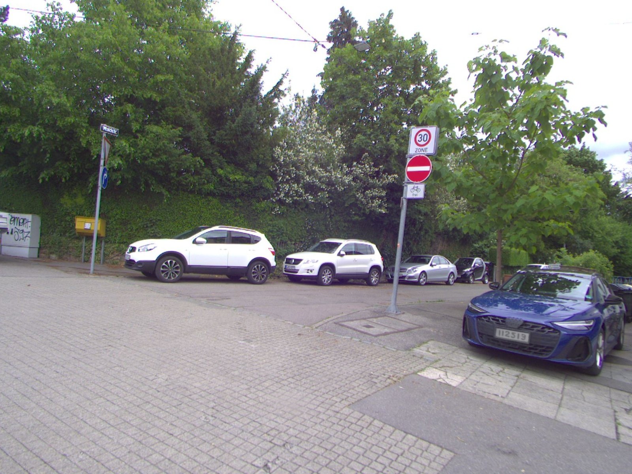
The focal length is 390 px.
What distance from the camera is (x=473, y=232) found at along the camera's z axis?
8.87m

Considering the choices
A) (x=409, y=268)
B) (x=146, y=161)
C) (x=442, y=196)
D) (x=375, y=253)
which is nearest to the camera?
(x=146, y=161)

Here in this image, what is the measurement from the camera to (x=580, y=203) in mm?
7375

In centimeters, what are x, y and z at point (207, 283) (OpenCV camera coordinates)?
(-297, 125, 1076)

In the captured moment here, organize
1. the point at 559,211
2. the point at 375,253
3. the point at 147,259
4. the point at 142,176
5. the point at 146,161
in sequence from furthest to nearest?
the point at 375,253, the point at 142,176, the point at 146,161, the point at 147,259, the point at 559,211

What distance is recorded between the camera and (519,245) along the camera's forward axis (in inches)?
381

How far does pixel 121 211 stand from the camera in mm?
13463

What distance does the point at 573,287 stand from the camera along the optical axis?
7.78m

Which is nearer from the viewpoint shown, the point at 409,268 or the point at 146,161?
the point at 146,161

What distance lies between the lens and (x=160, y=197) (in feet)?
44.5

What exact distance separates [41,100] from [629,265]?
161 feet

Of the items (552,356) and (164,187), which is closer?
(552,356)

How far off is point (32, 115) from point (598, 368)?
14.7m

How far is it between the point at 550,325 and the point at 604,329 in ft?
3.88

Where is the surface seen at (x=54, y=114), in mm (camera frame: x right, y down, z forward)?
(-7384, -3323, 11284)

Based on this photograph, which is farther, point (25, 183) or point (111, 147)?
point (25, 183)

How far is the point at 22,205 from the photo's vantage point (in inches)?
540

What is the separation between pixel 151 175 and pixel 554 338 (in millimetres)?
12242

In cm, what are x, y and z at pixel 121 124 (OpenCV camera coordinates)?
(-632, -354, 1295)

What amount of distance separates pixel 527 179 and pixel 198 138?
976cm

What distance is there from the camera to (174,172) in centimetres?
1275

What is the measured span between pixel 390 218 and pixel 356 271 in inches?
164

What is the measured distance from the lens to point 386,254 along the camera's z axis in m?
19.0
